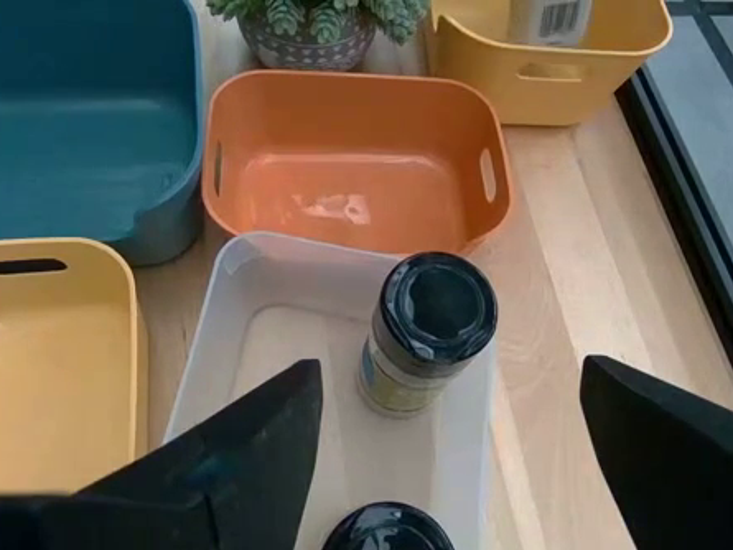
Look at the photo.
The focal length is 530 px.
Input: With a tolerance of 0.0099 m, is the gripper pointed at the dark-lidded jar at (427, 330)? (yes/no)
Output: No.
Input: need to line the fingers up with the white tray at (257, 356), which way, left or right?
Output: Left.
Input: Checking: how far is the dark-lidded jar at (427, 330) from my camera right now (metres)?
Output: 0.19 m.
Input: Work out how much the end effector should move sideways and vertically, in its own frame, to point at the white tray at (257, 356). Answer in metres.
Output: 0.09 m left, 0.08 m down.
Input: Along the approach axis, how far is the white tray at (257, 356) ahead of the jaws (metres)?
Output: 0.16 m.
